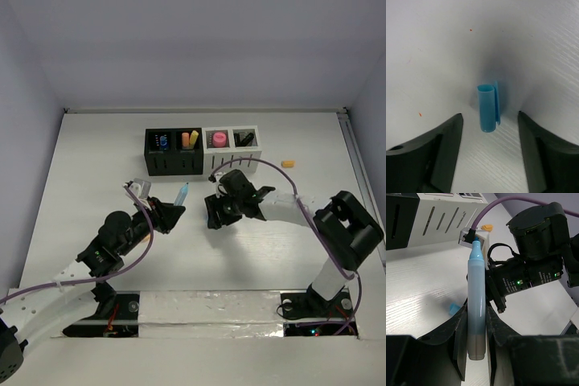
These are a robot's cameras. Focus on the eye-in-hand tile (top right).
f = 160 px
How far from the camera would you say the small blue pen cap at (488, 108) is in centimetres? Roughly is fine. 14
